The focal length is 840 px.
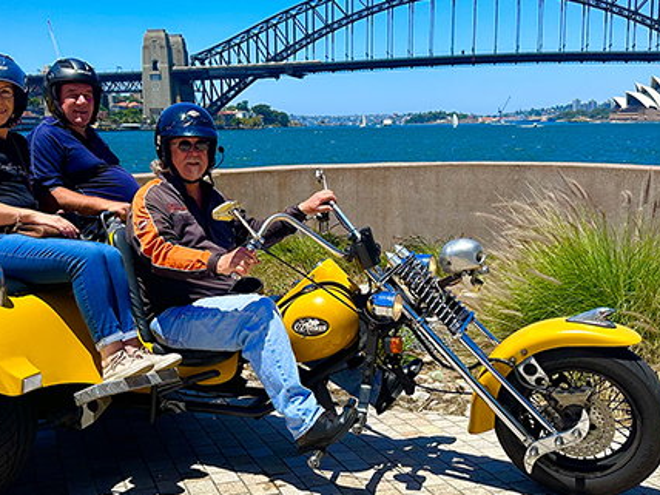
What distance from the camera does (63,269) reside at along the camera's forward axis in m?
3.14

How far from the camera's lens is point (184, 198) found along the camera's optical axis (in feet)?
11.4

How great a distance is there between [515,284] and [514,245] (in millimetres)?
924

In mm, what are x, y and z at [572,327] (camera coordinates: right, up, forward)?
(922, -305, 3233)

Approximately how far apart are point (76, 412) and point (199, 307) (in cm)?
66

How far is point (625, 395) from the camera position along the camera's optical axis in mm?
3199

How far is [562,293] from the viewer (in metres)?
5.08

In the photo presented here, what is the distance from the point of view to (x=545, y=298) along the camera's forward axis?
5.12 m

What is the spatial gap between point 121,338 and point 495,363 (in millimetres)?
1459

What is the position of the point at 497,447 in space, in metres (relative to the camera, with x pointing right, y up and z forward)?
(0.78, -0.94, 3.97)

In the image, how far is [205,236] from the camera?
11.2 feet

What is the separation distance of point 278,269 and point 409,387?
12.0 feet

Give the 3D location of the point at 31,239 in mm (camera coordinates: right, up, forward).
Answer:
(-1159, 30, 3238)

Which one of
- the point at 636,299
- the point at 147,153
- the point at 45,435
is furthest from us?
the point at 147,153

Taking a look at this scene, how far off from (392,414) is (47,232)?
210 centimetres

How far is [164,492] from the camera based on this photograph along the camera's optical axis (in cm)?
342

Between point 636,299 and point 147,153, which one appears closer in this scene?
point 636,299

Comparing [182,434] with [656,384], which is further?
[182,434]

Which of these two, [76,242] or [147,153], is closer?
[76,242]

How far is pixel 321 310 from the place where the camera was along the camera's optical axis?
11.0ft

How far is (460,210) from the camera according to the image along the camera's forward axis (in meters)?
9.10

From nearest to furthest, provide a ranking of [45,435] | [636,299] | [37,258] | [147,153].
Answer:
[37,258]
[45,435]
[636,299]
[147,153]

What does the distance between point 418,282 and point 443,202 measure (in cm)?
595
